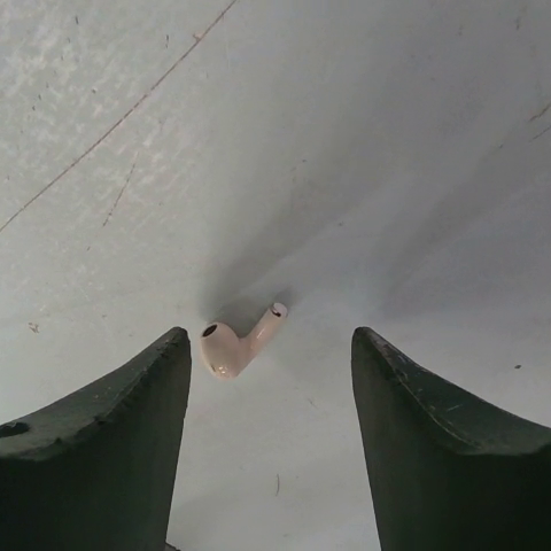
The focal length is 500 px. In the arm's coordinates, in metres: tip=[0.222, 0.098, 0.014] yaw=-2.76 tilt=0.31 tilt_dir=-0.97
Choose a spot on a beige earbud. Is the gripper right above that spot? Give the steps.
Beige earbud: at (227, 350)
Spot straight below the gripper: (269, 319)
Error right in the image ~ -0.013 m
Error up in the image ~ -0.006 m
Image right, in the arm's axes = (cos(yaw), sin(yaw)) = (cos(-2.76), sin(-2.76)) = (-0.928, -0.372)
Image up, in the arm's axes = (-sin(yaw), cos(yaw)) = (0.372, -0.928)
Move = error right * image right + error up * image up = -0.013 * (-0.928, -0.372) + (-0.006) * (0.372, -0.928) = (0.010, 0.010) m
Target = tip + move = (0.222, 0.098) + (0.010, 0.010) = (0.232, 0.108) m
Length of the move = sqrt(0.010**2 + 0.010**2) = 0.014 m
Lined up (within 0.02 m)? 0.014 < 0.02, so yes
